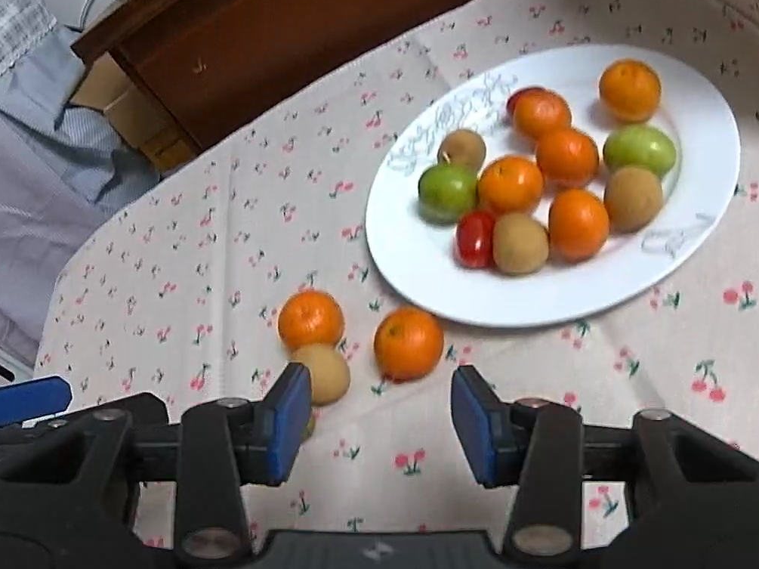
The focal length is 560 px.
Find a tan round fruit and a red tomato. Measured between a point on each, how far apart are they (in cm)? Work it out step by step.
Tan round fruit: at (327, 366), depth ≈ 25.2 cm
Red tomato: at (473, 233), depth ≈ 25.8 cm
Offset in the image plane ≈ 9.1 cm
Depth offset = 25.8 - 25.2 = 0.6 cm
Straight-line distance = sqrt(offset in the image plane^2 + depth offset^2) = sqrt(9.1^2 + 0.6^2) = 9.1 cm
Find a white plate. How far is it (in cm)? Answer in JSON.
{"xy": [411, 250], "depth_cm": 28.5}
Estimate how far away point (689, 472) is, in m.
0.07
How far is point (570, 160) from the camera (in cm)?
25.1
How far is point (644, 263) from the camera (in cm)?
21.1
